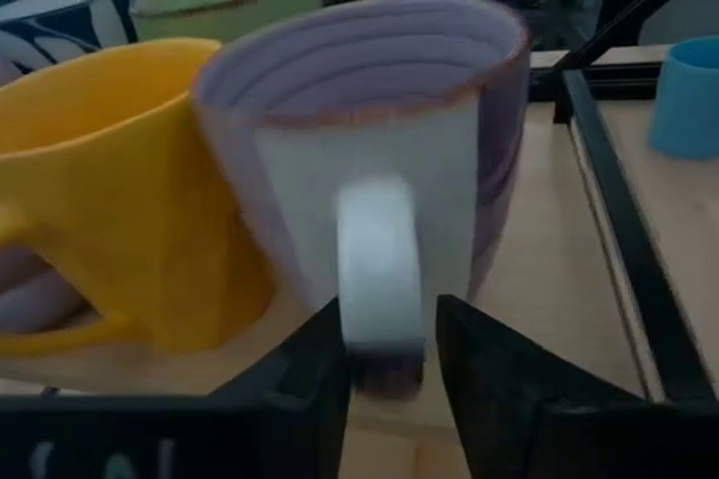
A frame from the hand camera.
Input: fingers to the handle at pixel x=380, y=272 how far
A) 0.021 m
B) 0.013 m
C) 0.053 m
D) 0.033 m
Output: D
